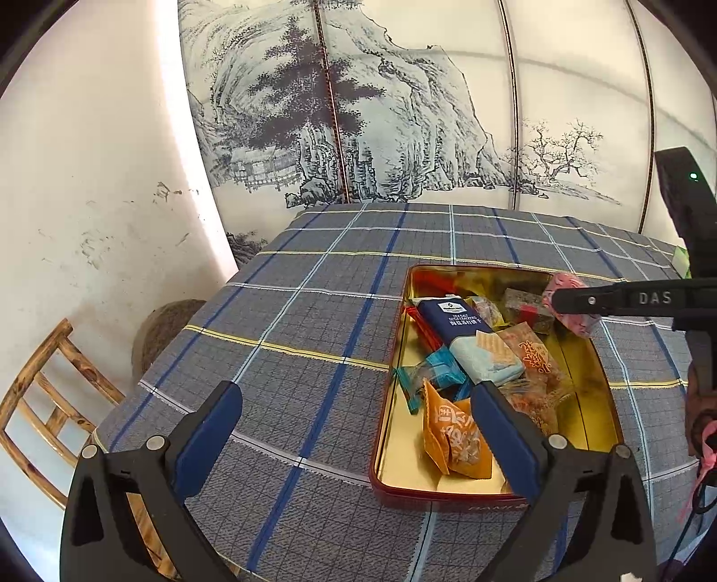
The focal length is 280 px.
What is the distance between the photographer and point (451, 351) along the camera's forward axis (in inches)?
8.45

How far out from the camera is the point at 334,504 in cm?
15.7

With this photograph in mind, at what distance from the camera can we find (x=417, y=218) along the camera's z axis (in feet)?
1.816

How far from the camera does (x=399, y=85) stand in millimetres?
540

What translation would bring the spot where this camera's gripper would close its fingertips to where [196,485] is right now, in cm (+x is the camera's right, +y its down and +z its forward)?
(-5.0, 2.2, -6.9)

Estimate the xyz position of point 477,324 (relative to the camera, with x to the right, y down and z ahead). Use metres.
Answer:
(0.112, 0.018, 0.238)

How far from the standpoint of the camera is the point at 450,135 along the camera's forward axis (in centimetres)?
60.2

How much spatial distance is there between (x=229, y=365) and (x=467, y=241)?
412mm

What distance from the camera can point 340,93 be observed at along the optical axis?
57.7cm

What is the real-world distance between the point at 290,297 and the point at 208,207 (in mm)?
774

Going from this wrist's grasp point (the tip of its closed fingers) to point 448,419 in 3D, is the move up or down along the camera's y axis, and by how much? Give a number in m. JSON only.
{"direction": "down", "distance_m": 0.038}

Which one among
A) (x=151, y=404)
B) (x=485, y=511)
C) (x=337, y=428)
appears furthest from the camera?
(x=151, y=404)

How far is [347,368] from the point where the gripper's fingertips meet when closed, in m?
0.133

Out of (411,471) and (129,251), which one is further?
(129,251)

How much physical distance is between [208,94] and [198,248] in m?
0.572

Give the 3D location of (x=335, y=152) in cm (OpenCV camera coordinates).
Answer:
(-6.0, -43.1, 69.4)

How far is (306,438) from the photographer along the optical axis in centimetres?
20.4

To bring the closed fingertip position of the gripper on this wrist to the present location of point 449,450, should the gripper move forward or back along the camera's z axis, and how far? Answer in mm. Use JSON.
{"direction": "forward", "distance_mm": 24}

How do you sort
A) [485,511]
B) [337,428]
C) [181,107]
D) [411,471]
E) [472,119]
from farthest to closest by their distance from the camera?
[181,107] → [472,119] → [337,428] → [411,471] → [485,511]

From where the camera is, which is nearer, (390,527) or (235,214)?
(390,527)

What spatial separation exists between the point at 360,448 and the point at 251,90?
2.954 feet

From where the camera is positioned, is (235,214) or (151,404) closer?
(151,404)

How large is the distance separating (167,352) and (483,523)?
1.294ft

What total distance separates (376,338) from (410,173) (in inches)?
23.08

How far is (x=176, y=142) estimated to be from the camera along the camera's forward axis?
697 mm

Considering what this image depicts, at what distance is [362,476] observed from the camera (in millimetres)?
173

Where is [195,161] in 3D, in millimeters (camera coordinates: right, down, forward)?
(-577, -511, 765)
